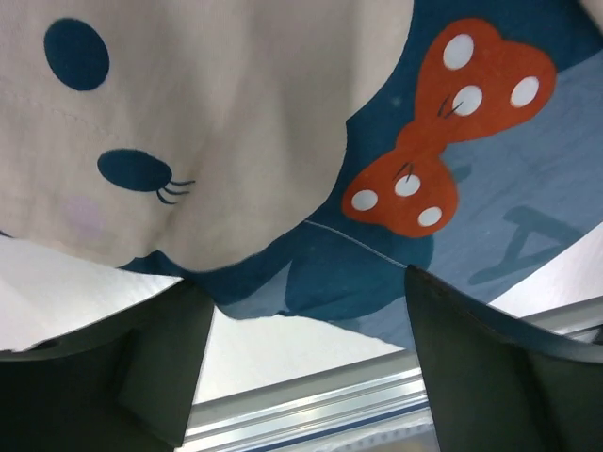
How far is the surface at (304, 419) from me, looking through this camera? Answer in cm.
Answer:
26.3
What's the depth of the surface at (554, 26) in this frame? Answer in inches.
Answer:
4.0
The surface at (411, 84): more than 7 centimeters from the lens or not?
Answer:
Yes.
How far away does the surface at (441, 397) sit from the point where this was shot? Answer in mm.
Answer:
103
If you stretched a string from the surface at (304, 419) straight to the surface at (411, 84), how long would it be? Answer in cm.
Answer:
24.2
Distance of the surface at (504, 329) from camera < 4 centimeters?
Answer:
No.
